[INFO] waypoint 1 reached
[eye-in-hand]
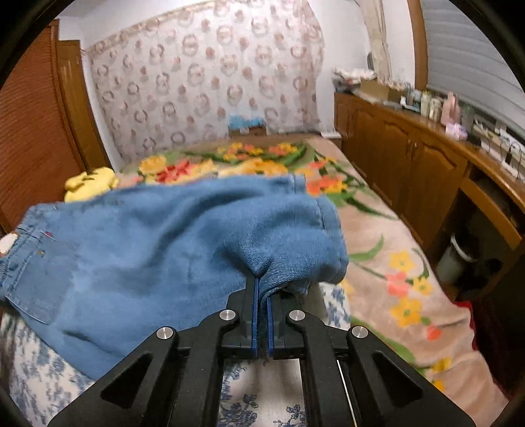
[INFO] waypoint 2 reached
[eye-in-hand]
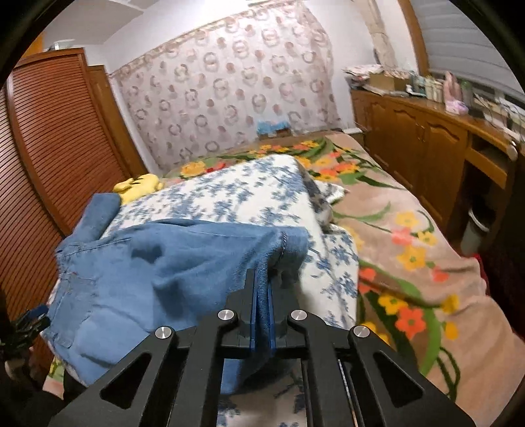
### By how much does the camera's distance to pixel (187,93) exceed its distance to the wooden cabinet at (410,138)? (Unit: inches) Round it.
Around 26 in

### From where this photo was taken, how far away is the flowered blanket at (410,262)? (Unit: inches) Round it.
Around 17 in

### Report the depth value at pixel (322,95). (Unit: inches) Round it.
Around 66 in

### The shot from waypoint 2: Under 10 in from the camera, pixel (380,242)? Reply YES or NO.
NO

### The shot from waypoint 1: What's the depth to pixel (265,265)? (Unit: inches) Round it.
Around 4 in

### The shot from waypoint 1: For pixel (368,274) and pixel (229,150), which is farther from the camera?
Pixel (229,150)

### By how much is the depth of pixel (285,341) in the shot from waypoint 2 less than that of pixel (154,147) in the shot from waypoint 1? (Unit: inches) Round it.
67 in

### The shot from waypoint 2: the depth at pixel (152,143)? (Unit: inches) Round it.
Around 79 in

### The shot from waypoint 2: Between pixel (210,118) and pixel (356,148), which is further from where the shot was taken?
Pixel (210,118)

